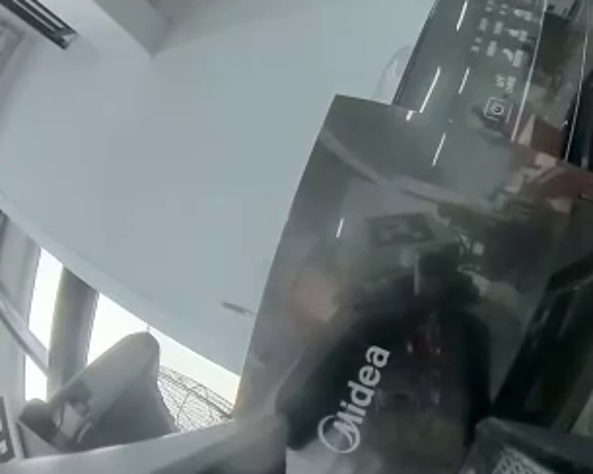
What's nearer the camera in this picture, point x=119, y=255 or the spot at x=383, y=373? The spot at x=383, y=373
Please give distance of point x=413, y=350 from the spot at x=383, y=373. 0.5 inches
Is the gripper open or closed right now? It looks open
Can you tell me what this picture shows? It is a tilted close-up of a glossy, dark Midea appliance with a marked panel, beside a large pale surface, with bright window-like openings at the lower left.
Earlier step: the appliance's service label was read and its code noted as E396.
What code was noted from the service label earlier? E396
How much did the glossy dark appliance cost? I can't tell its price from a photo.
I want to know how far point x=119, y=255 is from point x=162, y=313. 14.3 inches
